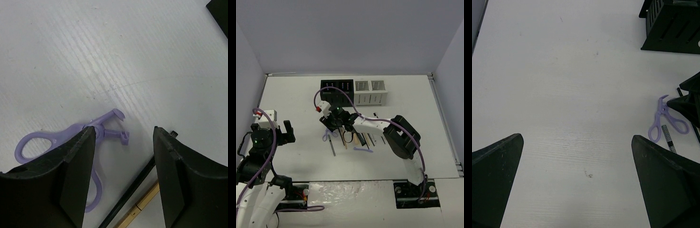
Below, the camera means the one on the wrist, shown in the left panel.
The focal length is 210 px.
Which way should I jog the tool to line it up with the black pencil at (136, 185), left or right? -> right
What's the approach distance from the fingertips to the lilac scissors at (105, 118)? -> around 3.0 centimetres
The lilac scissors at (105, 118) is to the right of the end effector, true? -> no
